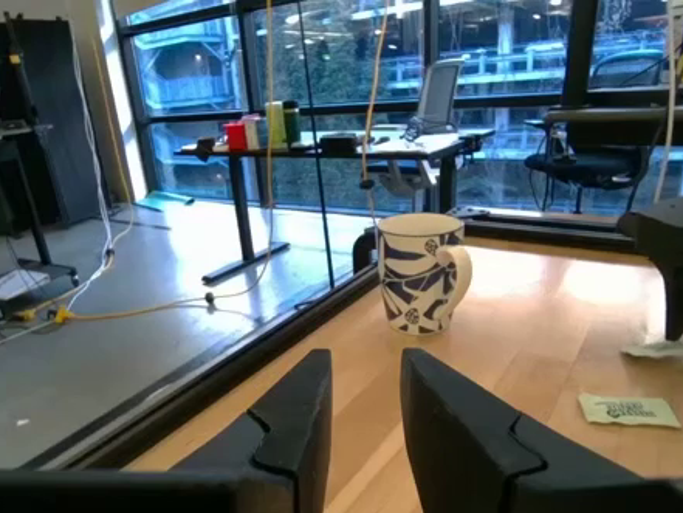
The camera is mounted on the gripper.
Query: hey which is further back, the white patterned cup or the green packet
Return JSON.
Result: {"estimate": "white patterned cup"}
